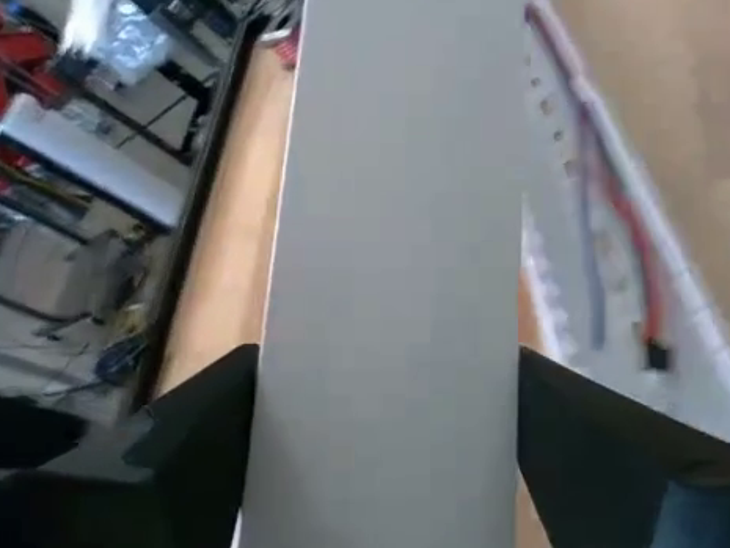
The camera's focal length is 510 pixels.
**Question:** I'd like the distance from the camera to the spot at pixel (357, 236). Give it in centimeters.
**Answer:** 9.8cm

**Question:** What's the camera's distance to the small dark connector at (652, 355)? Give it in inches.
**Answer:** 9.2in

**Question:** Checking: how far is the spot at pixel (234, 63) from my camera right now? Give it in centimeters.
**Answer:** 65.4cm

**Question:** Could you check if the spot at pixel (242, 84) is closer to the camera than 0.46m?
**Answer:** no

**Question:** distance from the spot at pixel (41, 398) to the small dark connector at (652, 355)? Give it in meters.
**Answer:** 2.988m

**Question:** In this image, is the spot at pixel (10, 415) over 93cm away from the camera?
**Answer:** yes

